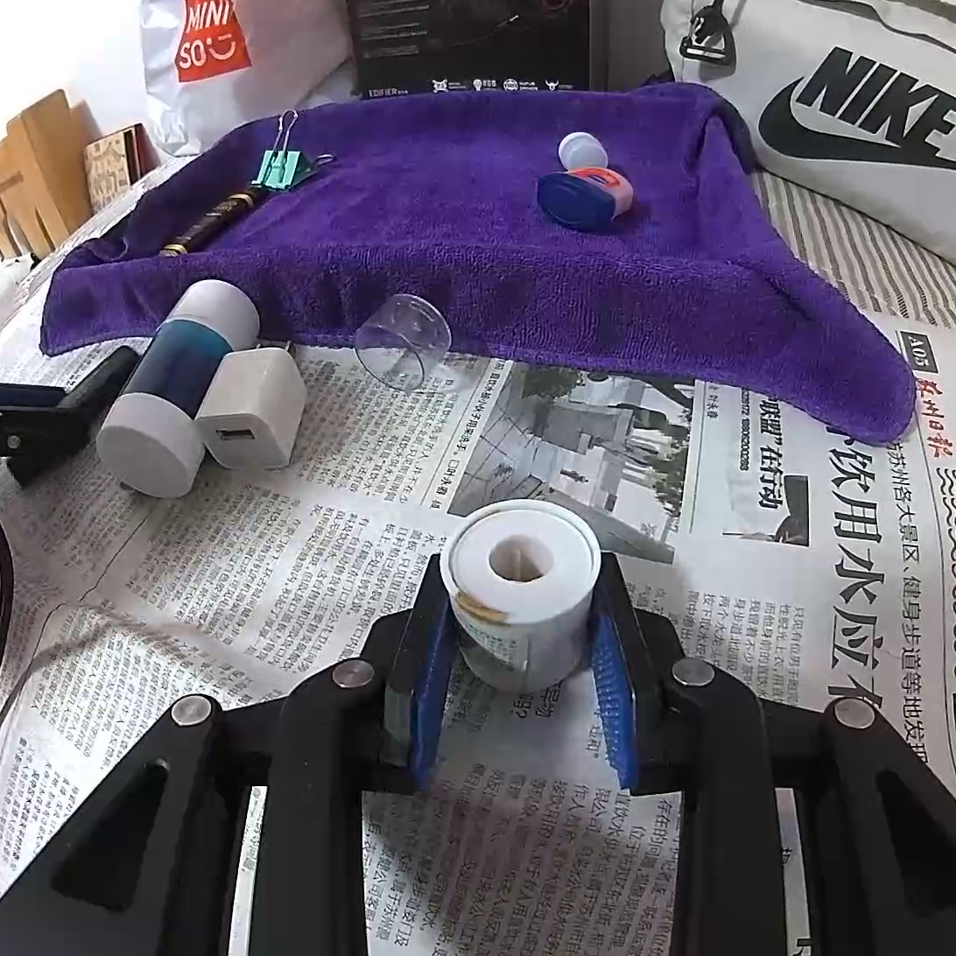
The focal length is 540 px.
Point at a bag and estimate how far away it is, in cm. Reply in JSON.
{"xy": [924, 102], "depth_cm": 17.6}
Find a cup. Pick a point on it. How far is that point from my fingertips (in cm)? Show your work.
Where the fingertips would meet: at (527, 583), depth ~ 12.9 cm
Cup: at (404, 345), depth ~ 16.7 cm
Ahead = object depth - fingertip depth = 16.7 - 12.9 = 3.8 cm
Right of the fingertips ~ -3.8 cm
Down from the fingertips ~ -6.5 cm
Straight-line distance = sqrt(ahead**2 + right**2 + down**2) = sqrt(3.8**2 + (-3.8)**2 + (-6.5)**2) = 8.4 cm
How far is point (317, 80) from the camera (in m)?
0.38
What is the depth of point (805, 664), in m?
0.10
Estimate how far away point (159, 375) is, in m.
0.14
